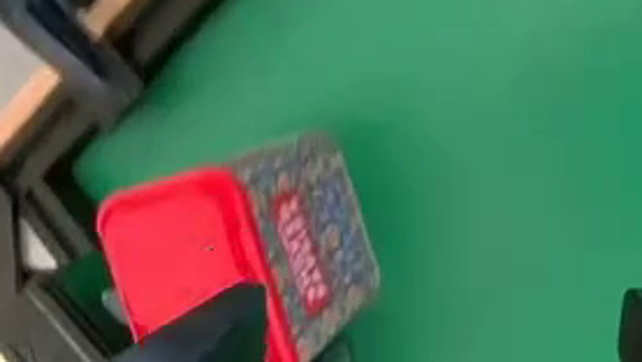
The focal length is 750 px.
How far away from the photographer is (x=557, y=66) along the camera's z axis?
9.93 inches

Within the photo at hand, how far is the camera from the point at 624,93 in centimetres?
24.6

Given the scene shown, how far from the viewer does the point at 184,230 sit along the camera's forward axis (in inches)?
8.90

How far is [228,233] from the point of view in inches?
8.63

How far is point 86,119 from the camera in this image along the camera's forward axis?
0.990 feet

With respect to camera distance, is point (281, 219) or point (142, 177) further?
point (142, 177)

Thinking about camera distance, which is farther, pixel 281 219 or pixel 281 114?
pixel 281 114

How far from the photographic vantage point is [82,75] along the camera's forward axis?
280 millimetres

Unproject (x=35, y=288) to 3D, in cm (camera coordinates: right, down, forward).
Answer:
(-11.6, 4.4, 31.2)

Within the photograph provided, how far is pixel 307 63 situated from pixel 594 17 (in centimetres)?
10.4

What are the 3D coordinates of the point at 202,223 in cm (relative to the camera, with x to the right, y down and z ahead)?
(-3.4, 1.3, 22.3)

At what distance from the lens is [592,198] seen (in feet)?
0.85

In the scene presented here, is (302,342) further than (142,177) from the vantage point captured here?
No

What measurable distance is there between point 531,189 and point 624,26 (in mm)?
63

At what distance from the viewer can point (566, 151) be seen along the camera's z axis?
0.26m

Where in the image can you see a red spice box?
(228, 270)

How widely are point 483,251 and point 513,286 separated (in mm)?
17

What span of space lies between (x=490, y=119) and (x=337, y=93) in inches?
2.28
